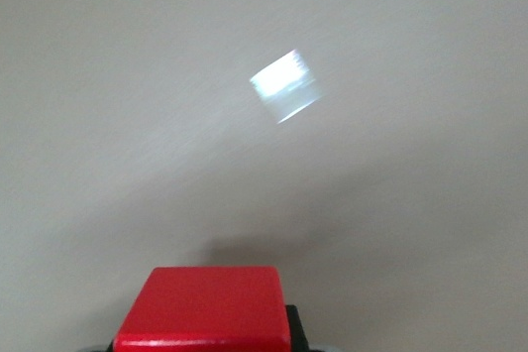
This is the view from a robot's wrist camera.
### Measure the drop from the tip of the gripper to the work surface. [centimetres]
4.9 centimeters

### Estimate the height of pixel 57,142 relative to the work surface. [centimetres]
0.0 centimeters

